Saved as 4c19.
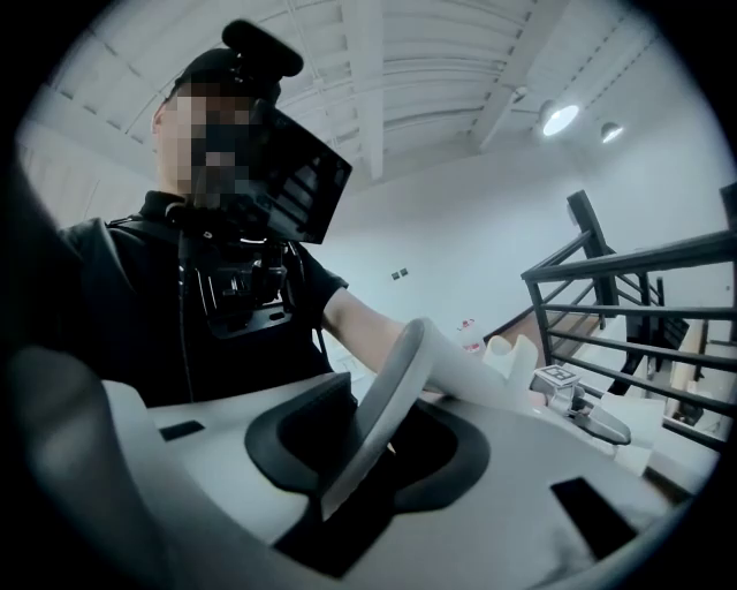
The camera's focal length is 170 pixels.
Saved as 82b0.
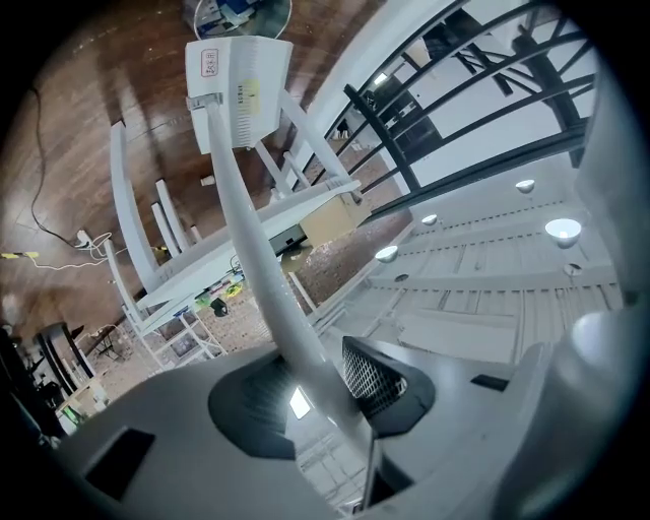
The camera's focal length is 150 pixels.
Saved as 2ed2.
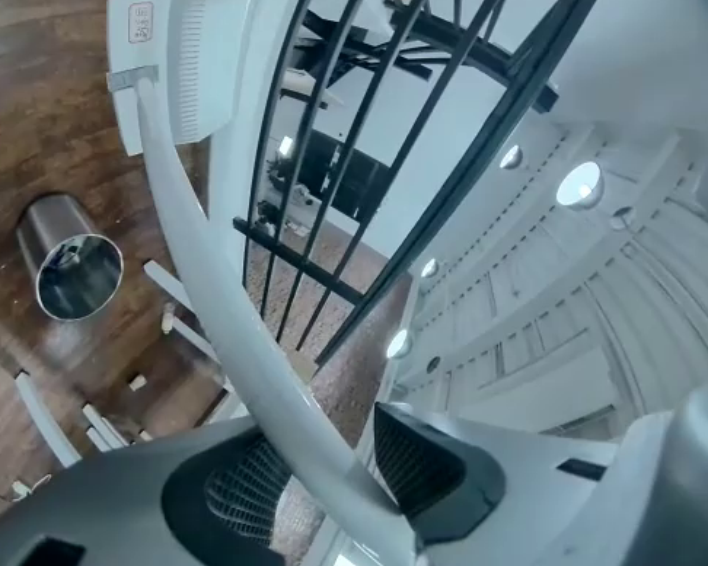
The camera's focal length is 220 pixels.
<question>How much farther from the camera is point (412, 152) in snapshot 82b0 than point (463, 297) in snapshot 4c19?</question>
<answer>2.33 m</answer>
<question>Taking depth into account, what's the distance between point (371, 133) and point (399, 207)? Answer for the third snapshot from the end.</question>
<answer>roughly 1.01 m</answer>
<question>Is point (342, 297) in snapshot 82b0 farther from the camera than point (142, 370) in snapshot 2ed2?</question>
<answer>yes</answer>
